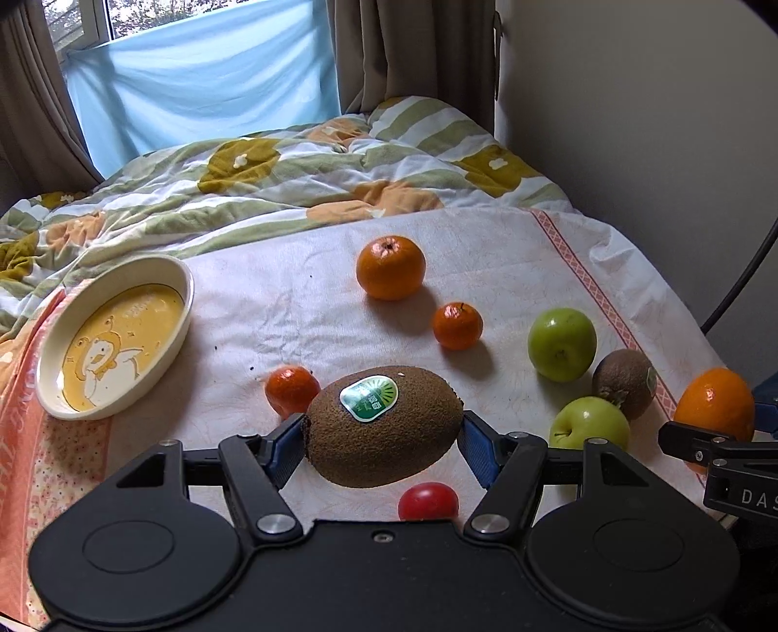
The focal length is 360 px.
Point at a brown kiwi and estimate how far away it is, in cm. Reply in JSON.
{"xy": [384, 427], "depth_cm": 12.1}
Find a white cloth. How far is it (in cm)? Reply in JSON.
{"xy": [292, 311], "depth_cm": 30.9}
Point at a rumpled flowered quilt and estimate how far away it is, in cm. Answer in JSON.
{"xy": [273, 180], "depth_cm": 80.1}
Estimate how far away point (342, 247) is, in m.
0.365
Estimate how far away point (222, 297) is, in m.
0.326
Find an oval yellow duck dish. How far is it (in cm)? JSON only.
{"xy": [114, 341], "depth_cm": 28.9}
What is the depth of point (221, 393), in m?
0.258
